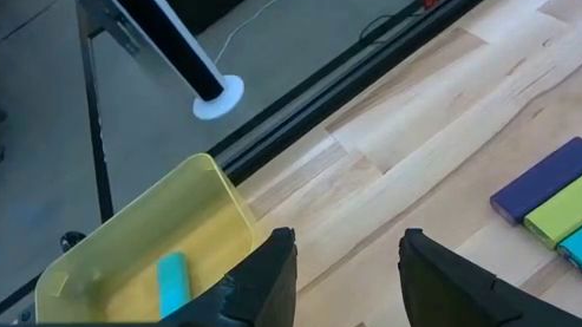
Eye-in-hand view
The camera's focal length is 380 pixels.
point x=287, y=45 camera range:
201.7 centimetres.
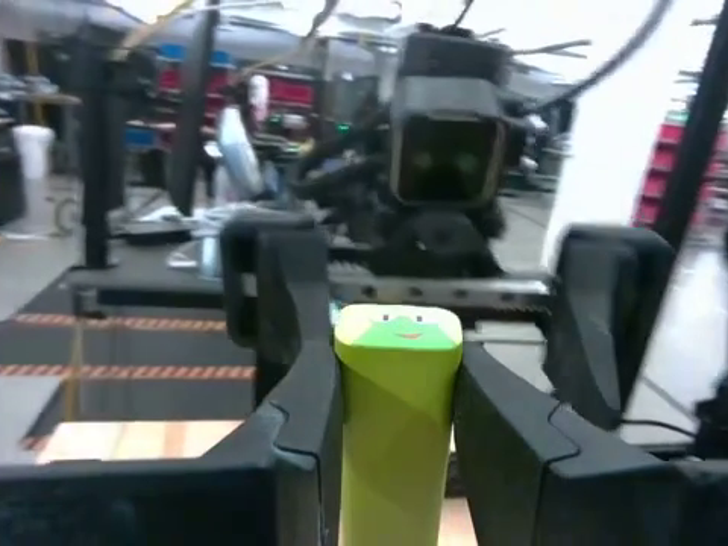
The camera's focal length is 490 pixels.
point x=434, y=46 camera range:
24.4 centimetres.
